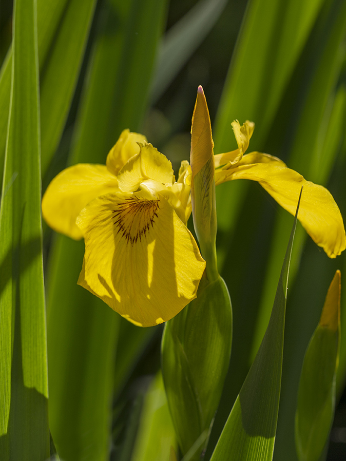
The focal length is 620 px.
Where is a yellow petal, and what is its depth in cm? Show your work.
Position in the image: (138, 256)
Edge pixels: (99, 197), (175, 314)
Span in pixels = √((175 − 99)² + (314 − 197)²) = 140 px
Real span ≈ 4.4 cm
Depth = focal length × real span ÷ span in pixels = 620 × 4.4 ÷ 140 = 19.5 cm
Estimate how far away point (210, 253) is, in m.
0.208
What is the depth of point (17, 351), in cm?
21.5
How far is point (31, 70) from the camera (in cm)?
22.5
